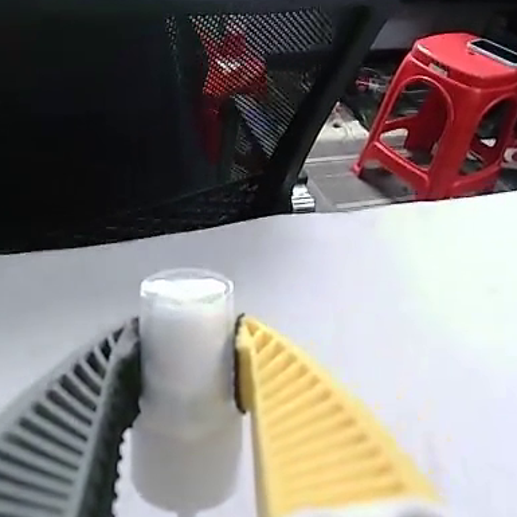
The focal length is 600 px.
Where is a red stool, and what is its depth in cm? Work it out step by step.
Location: (458, 110)
Endpoints: (386, 92), (511, 144)
Apparent span = sqrt((511 - 386)**2 + (144 - 92)**2) = 135 px
Real span ~ 36.7 cm
Depth = focal length * real span / apparent span = 600 * 36.7 / 135 = 163.1 cm
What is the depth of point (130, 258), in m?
0.420
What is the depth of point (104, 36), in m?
0.442
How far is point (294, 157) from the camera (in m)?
0.571
